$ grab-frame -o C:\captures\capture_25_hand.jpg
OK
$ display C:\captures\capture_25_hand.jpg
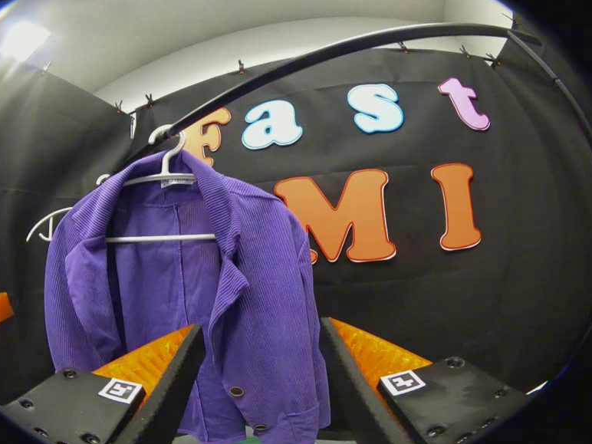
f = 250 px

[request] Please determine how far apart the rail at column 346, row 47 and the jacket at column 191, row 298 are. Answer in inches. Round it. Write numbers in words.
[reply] seventeen inches
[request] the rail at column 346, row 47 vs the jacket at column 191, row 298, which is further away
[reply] the jacket
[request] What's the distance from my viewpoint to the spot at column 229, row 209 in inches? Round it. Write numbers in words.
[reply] twelve inches
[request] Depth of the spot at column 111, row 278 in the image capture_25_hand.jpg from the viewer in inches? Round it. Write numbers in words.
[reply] eleven inches
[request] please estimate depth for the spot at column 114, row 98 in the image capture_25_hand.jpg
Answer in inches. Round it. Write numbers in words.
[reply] sixty-six inches
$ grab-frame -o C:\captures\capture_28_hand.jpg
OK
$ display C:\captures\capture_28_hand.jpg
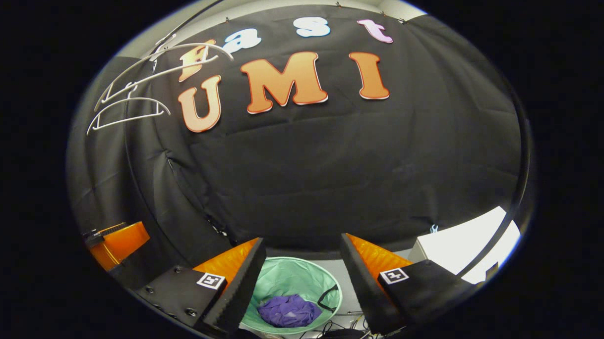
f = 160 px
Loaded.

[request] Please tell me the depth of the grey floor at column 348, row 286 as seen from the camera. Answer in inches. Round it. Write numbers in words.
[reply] thirty inches
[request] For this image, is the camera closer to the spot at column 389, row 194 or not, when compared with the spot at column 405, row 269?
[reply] no
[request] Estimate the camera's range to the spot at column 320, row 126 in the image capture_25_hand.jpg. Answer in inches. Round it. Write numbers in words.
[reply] thirty-four inches
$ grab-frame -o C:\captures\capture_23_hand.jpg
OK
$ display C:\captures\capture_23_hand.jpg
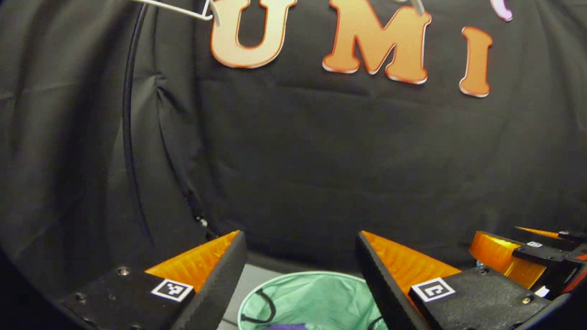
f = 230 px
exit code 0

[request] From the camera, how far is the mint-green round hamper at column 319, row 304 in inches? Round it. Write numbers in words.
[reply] twenty-two inches
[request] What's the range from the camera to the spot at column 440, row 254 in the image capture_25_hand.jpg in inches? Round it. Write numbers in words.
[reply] twenty-seven inches
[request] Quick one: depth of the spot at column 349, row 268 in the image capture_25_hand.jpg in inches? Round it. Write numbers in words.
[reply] thirty inches
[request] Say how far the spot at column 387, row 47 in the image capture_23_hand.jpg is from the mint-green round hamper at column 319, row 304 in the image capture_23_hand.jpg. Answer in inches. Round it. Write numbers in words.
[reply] thirty-six inches
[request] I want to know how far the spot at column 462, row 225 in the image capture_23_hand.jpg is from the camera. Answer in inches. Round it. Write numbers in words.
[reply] twenty-eight inches
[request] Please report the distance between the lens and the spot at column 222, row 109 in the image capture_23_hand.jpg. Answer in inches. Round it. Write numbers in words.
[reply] thirty inches
